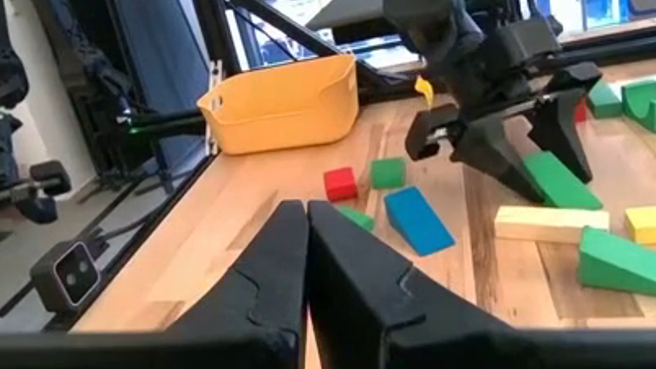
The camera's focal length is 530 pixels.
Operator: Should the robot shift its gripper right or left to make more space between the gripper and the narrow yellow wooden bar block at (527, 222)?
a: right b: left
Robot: b: left
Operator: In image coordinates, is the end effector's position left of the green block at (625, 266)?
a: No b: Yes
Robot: b: Yes
